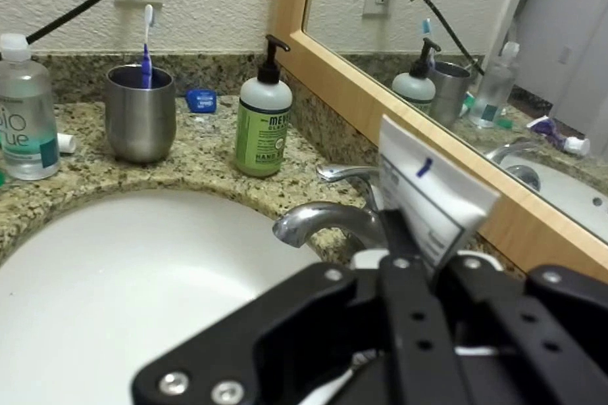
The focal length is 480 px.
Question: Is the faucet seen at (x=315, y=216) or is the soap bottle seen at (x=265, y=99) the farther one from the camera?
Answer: The soap bottle.

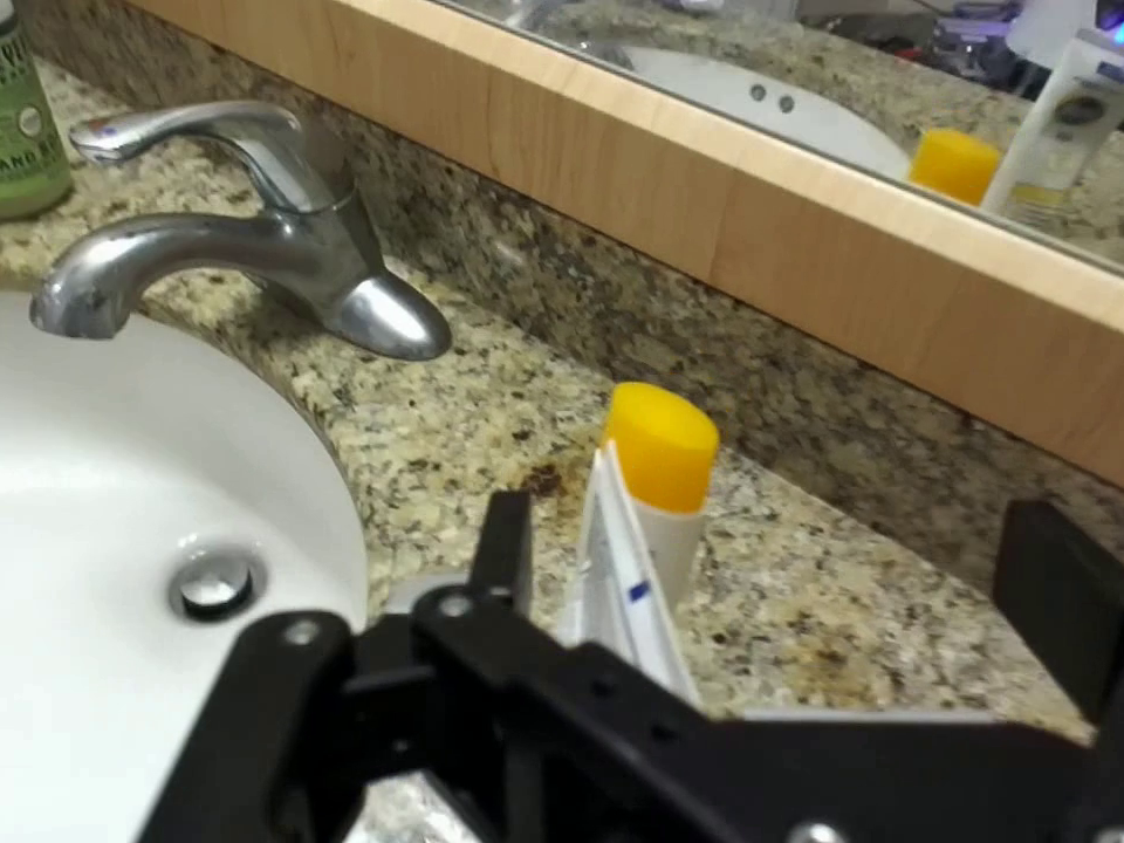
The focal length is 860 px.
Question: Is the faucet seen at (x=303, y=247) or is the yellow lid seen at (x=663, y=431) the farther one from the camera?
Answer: The faucet.

